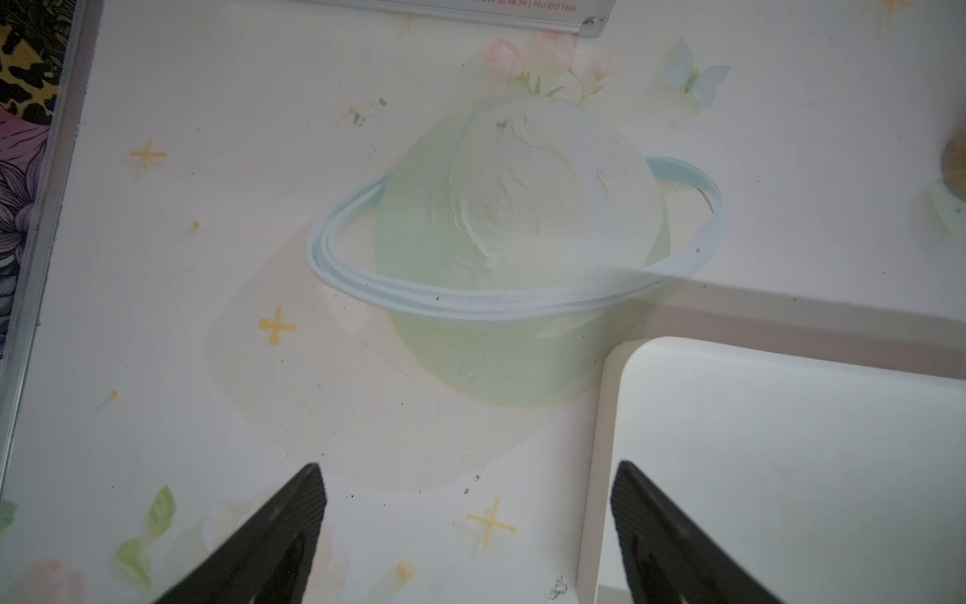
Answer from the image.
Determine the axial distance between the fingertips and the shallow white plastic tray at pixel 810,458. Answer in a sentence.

The forward offset of the shallow white plastic tray at pixel 810,458 from the gripper's fingertips along the gripper's axis is 0.086 meters.

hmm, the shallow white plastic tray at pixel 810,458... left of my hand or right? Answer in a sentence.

The lateral correction needed for the shallow white plastic tray at pixel 810,458 is to the right.

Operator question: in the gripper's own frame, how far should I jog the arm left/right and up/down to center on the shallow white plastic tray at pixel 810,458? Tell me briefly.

Move 0.216 meters to the right and 0.099 meters down.

